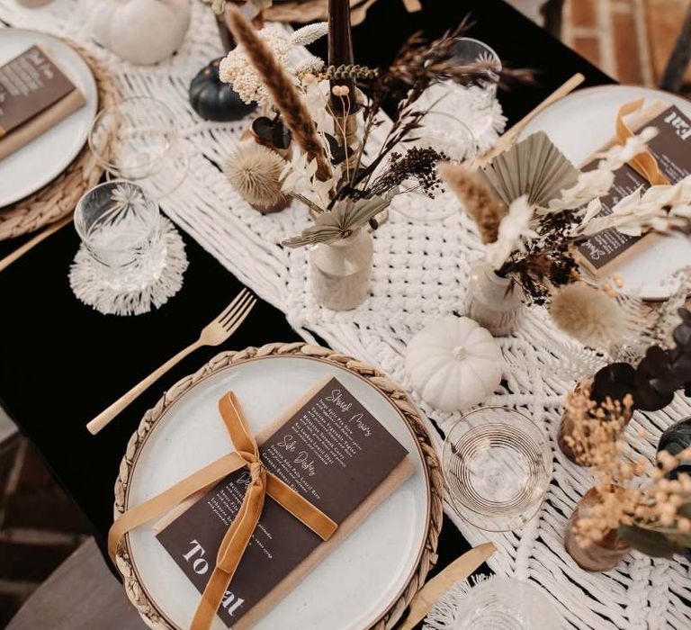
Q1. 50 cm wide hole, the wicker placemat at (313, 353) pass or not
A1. yes

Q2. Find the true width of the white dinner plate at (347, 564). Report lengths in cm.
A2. 28.0 cm

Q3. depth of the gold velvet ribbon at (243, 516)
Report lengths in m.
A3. 1.012 m

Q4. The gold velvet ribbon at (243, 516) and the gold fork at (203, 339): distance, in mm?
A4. 217 mm

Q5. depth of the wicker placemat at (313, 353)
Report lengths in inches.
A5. 43.9 in

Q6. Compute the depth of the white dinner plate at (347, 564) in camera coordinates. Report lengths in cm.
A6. 102.6 cm

